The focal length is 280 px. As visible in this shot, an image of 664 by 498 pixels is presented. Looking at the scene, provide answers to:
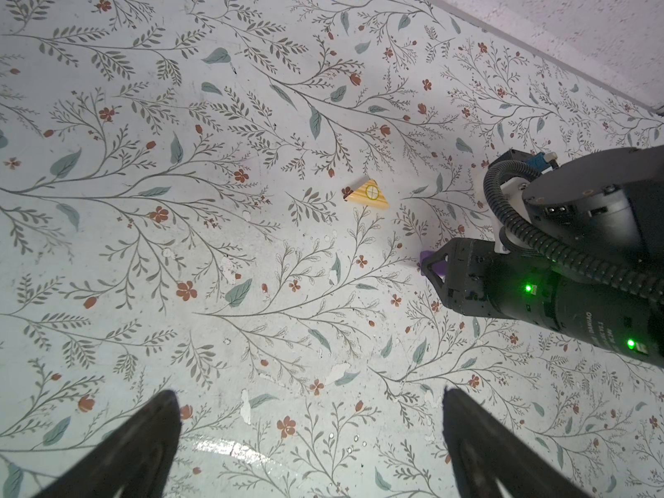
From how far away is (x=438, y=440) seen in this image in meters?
0.35

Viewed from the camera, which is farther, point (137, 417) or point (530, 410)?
point (530, 410)

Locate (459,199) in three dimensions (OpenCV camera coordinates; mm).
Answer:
(179, -66, 410)

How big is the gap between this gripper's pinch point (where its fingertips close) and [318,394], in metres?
0.23

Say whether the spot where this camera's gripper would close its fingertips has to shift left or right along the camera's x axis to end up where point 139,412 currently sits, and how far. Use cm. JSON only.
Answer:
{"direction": "left", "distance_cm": 4.9}

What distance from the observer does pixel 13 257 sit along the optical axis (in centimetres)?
22.4

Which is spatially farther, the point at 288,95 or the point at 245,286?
the point at 288,95

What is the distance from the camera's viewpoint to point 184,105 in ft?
0.96

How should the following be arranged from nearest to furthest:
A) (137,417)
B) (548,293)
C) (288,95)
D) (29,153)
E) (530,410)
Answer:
(137,417) < (548,293) < (29,153) < (288,95) < (530,410)

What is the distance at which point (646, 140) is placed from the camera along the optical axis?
0.60 metres

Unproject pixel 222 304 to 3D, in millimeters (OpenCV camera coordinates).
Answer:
(-113, 53, 279)

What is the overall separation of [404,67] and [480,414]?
44.1 cm

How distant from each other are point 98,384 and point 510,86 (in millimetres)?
671

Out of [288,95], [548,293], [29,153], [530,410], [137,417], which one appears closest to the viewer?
[137,417]

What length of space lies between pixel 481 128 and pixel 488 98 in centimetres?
5.8

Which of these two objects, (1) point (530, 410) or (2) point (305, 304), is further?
(1) point (530, 410)

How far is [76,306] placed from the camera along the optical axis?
236 millimetres

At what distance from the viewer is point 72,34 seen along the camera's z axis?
0.862 ft

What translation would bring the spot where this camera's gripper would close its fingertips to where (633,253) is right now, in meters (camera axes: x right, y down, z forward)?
(0.163, -0.048, 0.062)

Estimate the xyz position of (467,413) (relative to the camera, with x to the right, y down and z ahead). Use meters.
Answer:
(0.039, 0.045, 0.085)

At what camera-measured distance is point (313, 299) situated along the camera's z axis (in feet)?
1.03

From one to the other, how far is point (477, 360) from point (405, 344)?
11.3cm

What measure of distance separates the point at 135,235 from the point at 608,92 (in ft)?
2.77

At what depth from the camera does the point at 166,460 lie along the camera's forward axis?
8.2cm

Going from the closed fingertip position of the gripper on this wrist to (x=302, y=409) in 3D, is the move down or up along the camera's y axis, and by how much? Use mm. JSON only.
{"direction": "down", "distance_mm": 108}

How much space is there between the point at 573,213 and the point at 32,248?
40.0 cm

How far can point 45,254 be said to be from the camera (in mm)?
232
